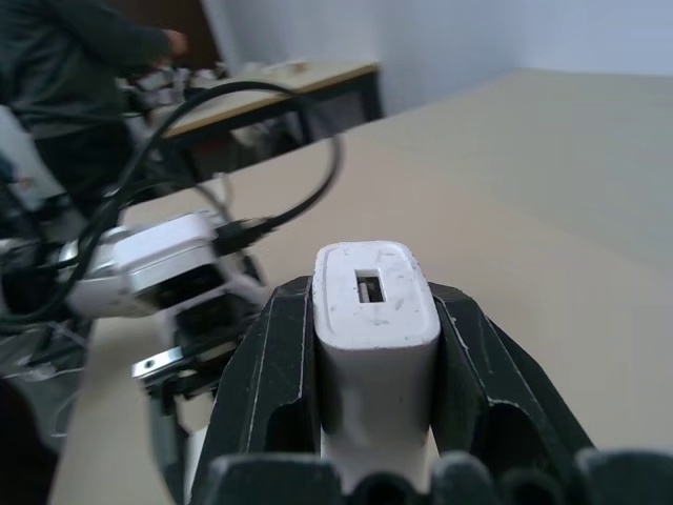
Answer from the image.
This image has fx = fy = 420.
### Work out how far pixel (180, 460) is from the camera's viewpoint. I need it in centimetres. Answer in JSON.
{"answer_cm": 18.5}

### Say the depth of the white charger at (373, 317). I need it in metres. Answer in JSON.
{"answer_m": 0.072}

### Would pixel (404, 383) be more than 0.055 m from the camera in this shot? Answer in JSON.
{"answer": true}

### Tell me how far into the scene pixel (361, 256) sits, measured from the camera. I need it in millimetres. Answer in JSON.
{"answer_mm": 86}

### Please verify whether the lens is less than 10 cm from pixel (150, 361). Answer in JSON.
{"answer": false}

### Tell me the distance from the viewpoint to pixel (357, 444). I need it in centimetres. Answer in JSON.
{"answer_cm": 8.1}

